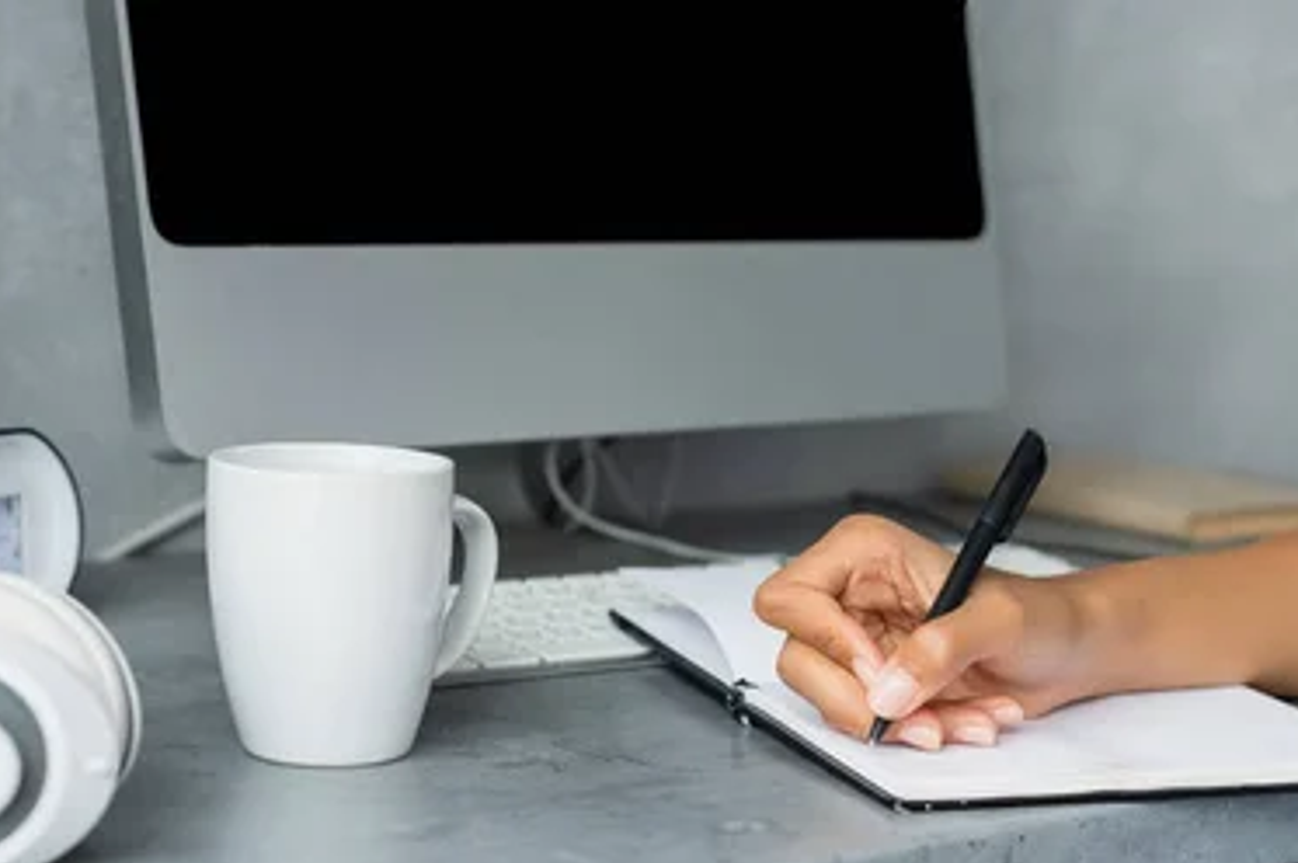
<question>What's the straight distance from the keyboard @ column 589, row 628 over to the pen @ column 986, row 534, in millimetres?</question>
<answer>165 mm</answer>
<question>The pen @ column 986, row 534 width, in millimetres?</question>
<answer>11 mm</answer>
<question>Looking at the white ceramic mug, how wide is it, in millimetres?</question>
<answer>95 mm</answer>
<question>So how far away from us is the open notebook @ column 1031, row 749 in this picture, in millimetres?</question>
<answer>1028 mm</answer>
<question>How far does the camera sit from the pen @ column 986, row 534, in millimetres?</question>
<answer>1077 mm</answer>
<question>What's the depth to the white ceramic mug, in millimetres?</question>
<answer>967 mm</answer>
